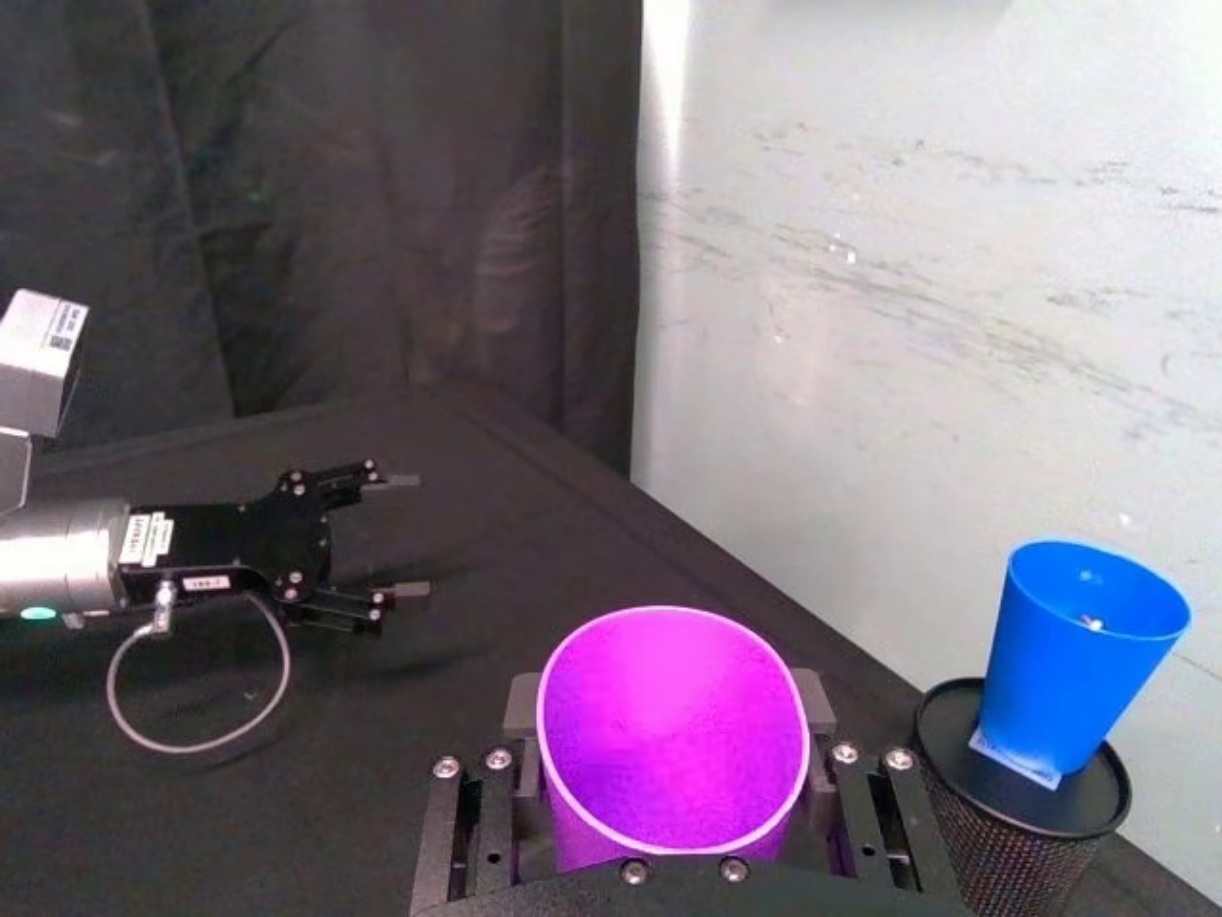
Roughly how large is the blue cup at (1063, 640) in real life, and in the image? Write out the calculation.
Physical size: about 9.5 cm
Endpoints: (989, 741), (1124, 558)
Size in pixels = sqrt((1124 - 989)^2 + (741 - 558)^2) = 227 px
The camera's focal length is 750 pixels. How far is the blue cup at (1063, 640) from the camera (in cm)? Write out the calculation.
Distance from the camera = focal length * physical size / size in pixels = 750 * 9.5 / 227 = 31.4 cm
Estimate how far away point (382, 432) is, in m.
0.783
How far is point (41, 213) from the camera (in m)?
0.636
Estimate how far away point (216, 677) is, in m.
0.463
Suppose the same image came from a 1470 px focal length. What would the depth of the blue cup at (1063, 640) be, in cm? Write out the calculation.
Distance from the camera = focal length * physical size / size in pixels = 1470 * 9.5 / 227 = 61.5 cm
